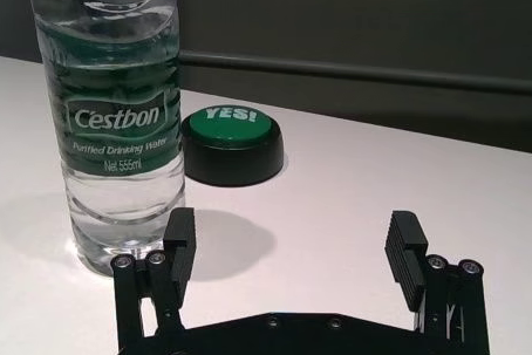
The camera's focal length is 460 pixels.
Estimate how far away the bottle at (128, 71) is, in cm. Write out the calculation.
True size ~ 5.9 cm
Opposite edges: (46, 80), (177, 67)
Apparent size = sqrt((177 - 46)**2 + (80 - 67)**2) = 132 px
Distance from the camera = focal length * true size / apparent size = 460 * 5.9 / 132 = 20.6 cm
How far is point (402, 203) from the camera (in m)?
0.337
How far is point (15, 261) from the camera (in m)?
0.265
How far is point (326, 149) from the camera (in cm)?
40.5
